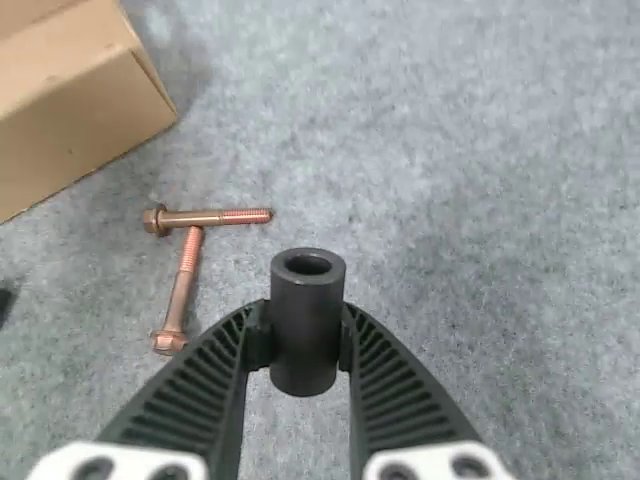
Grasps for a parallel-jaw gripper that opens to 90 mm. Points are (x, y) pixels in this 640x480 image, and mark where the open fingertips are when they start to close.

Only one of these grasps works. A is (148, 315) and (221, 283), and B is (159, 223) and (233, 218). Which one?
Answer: A

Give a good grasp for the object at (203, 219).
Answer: [[170, 271], [208, 270]]

